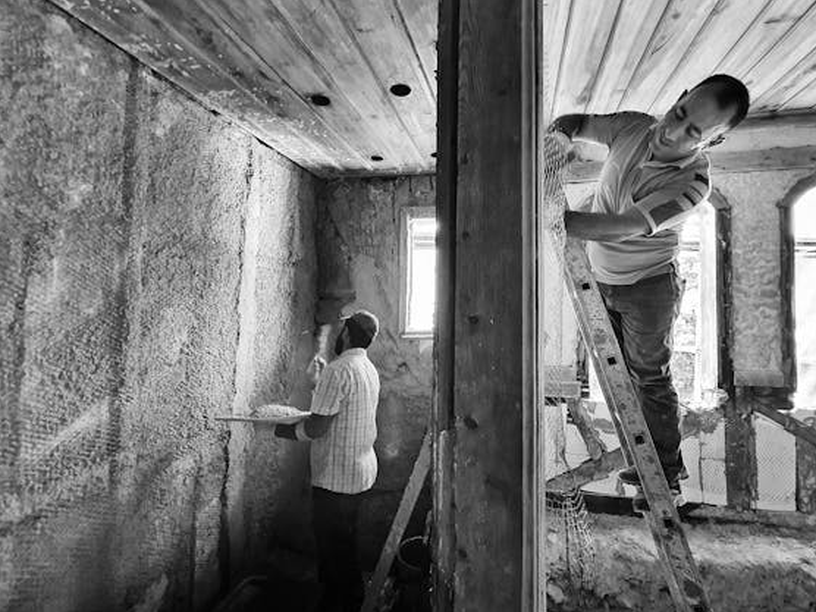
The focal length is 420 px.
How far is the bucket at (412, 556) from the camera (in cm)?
288.1
